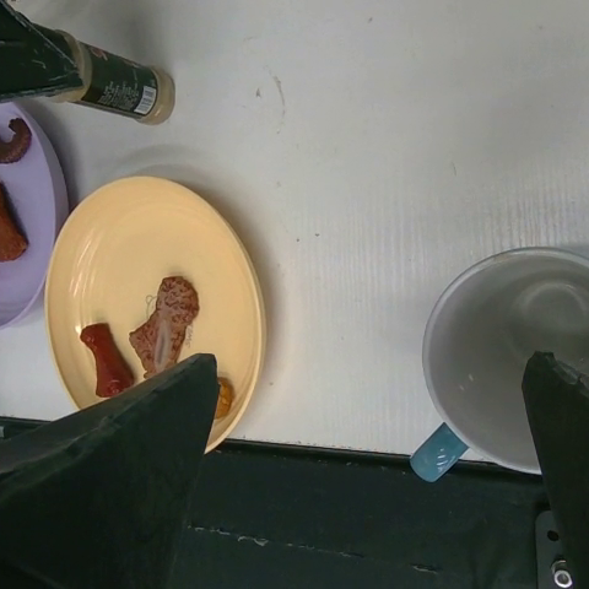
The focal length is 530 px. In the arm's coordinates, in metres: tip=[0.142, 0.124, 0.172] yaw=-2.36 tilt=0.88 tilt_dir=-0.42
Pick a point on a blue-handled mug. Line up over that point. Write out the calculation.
Blue-handled mug: at (538, 300)
Where the gripper would land: (433, 334)
Gap right in the picture: about 0.027 m
Gap up in the picture: about 0.007 m
Picture right, in the arm's axes = (cos(yaw), sin(yaw)) = (cos(-2.36), sin(-2.36)) = (-0.710, -0.704)
Picture up, in the arm's axes = (-sin(yaw), cos(yaw)) = (0.704, -0.710)
Move = gap right * picture right + gap up * picture up = 0.027 * (-0.710, -0.704) + 0.007 * (0.704, -0.710) = (-0.014, -0.024) m
Target = tip + move = (0.142, 0.124) + (-0.014, -0.024) = (0.128, 0.100) m
Length of the move = sqrt((-0.014)^2 + (-0.024)^2) = 0.028 m
Lined up before moving (within 0.02 m)? 0.028 >= 0.02, so no
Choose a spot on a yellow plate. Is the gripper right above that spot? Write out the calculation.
Yellow plate: at (145, 233)
Where the gripper would land: (433, 334)
Gap right in the picture: about -0.248 m
Gap up in the picture: about 0.048 m
Picture right, in the arm's axes = (cos(yaw), sin(yaw)) = (cos(-2.36), sin(-2.36)) = (-0.710, -0.704)
Picture up, in the arm's axes = (-sin(yaw), cos(yaw)) = (0.704, -0.710)
Move = gap right * picture right + gap up * picture up = -0.248 * (-0.710, -0.704) + 0.048 * (0.704, -0.710) = (0.210, 0.141) m
Target = tip + move = (0.142, 0.124) + (0.210, 0.141) = (0.352, 0.265) m
Length of the move = sqrt(0.210^2 + 0.141^2) = 0.253 m
Lined up (within 0.02 m)? 0.253 >= 0.02, so no
